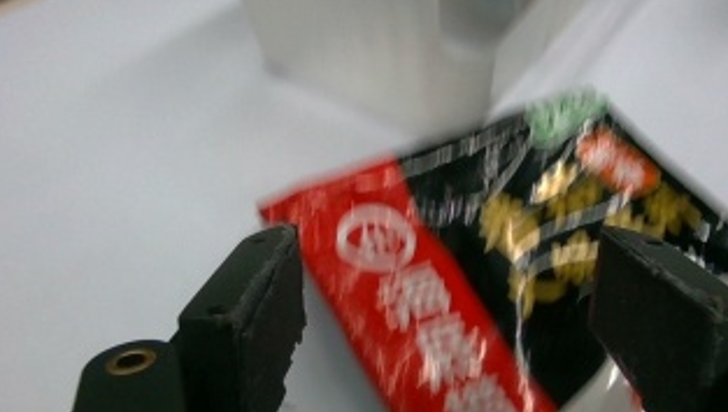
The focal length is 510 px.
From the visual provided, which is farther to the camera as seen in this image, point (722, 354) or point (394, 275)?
point (394, 275)

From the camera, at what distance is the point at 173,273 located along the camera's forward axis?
0.669ft

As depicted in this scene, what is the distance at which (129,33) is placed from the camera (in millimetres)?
314

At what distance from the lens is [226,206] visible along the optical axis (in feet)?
0.73

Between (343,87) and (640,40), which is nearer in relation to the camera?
(343,87)

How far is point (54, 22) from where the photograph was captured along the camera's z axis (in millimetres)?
327

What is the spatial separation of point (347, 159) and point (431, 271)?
3.47 inches

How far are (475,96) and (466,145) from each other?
3.3cm

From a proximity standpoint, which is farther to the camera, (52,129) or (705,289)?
(52,129)

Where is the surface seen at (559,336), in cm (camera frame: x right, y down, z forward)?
(6.0, 4.0, 14.9)

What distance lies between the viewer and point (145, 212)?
0.22 meters

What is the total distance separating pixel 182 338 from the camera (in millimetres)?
70

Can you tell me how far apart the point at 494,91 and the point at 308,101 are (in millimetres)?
93

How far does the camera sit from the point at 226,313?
70 millimetres

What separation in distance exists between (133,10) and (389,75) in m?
0.20

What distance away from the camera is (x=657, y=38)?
28.4 cm

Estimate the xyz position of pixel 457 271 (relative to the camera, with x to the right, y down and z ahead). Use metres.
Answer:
(0.031, 0.022, 0.166)

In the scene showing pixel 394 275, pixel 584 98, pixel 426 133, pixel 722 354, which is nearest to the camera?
pixel 722 354

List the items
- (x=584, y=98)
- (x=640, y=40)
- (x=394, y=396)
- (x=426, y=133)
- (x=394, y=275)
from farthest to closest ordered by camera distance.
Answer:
(x=640, y=40)
(x=426, y=133)
(x=584, y=98)
(x=394, y=275)
(x=394, y=396)

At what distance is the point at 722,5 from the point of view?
302 millimetres

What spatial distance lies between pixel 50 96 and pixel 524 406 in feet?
0.91

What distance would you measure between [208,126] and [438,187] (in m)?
0.13

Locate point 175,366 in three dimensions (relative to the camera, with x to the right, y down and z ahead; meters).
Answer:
(-0.024, 0.021, 0.066)
